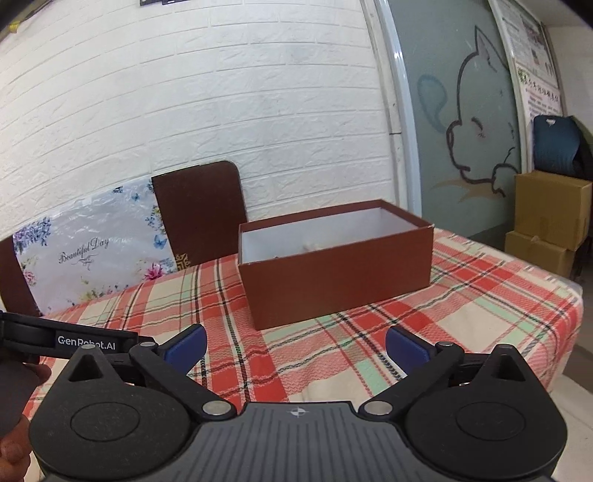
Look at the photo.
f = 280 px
Let me know the depth of the spot at [529, 349]. (Unit: meters) Reply in plain English.

It's 0.203 m away.

How far is the spot at [446, 333] away from the box @ [337, 286] in meters? Reply in plain English.

roughly 0.144 m

Depth reading at the box @ [337, 286] in meters? Reply in plain English.

It's about 0.335 m away.

Depth check: is the spot at [446, 176] in front of the spot at [105, 318] from the camera's point of view? (Y/N)

N.

Could you figure out which of the spot at [185, 421] and the spot at [217, 382] is farther away? Reply in plain English.

The spot at [217, 382].

